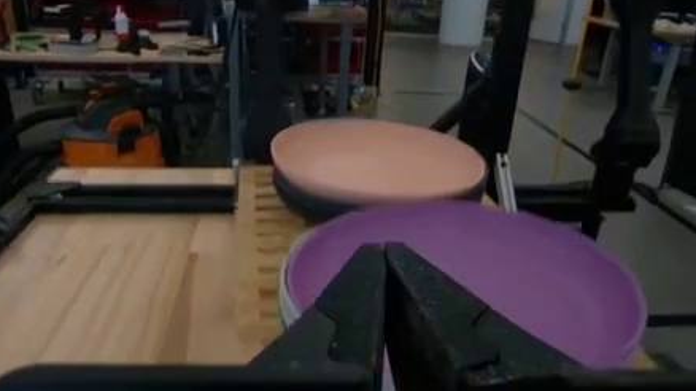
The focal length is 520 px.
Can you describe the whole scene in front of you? My black gripper fingers point toward a round purple dish, with a salmon pink one just behind it, on a light wooden surface with a slatted section. Dark frame parts and robot-like arms stand around the work area. Behind them is a workshop-like room with cluttered tables, a grey floor and an orange and black object on the left.
the depth at the pink plate seen at (375,161), in mm? Roughly is fine. Reply in plain English. Somewhere near 487 mm.
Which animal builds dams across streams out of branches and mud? The beaver.
Along the viewing direction, how far away is the point at (207,342), in mm? Roughly is fine. Reply in plain English. Estimated at 561 mm.
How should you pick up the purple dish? Grip it gently by its rim.
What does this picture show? It shows a gripper in front of a purple dish and a salmon pink dish on a wooden surface in a workshop-like room.
Could you estimate how much farther the point at (148,99) is from the camera than the point at (191,336), in mm? Roughly is fine. Reply in plain English. 2096 mm behind.
Based on this photo, what's the distance between the point at (653,3) and the pink plate seen at (375,161), in mm? Roughly is fine. Reply in plain English. Approximately 638 mm.
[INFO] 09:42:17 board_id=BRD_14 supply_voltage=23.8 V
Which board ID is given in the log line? The board ID is BRD_14.
